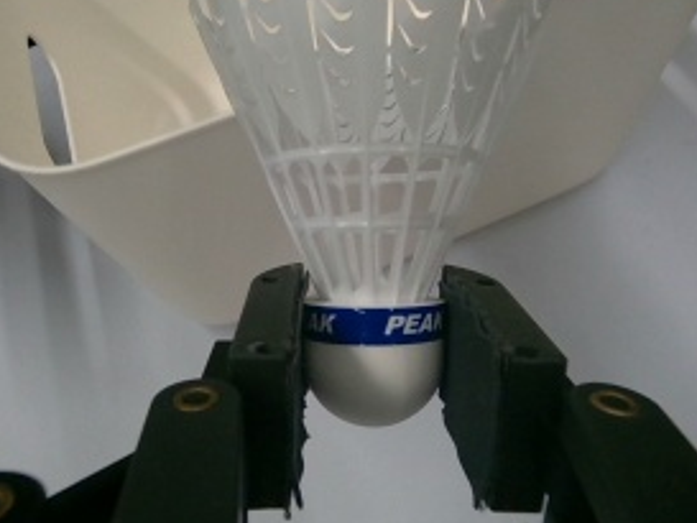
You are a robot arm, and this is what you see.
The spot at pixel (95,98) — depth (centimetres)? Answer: 26.9
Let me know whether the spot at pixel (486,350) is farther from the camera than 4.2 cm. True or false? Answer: true
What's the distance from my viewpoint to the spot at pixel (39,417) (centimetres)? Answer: 27.2
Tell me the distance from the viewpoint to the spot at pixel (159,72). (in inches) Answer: 12.9
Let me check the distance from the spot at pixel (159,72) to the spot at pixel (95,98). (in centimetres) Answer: 6.7
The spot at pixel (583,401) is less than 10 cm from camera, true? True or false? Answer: true
